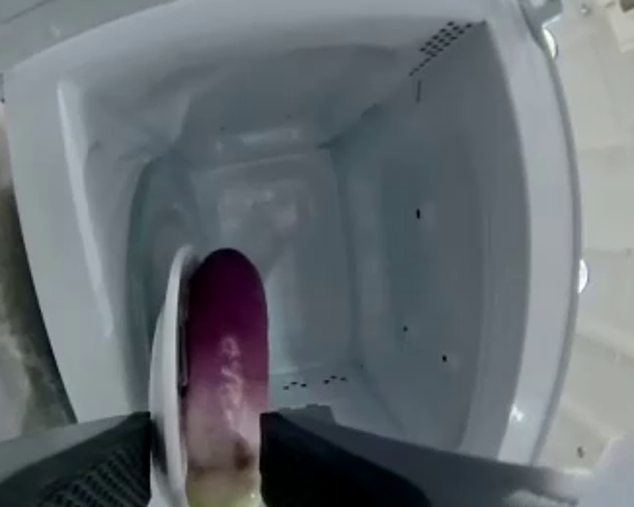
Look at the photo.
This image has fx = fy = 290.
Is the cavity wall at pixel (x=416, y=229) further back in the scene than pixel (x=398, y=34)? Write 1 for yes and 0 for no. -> 1
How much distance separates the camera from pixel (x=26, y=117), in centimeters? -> Around 6.9 cm.
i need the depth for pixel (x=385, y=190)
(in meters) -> Around 0.285 m.
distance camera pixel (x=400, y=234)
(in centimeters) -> Around 28.0 cm.
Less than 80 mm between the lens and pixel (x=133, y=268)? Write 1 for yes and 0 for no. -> 0
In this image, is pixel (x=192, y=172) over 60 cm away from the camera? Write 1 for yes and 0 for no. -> 0
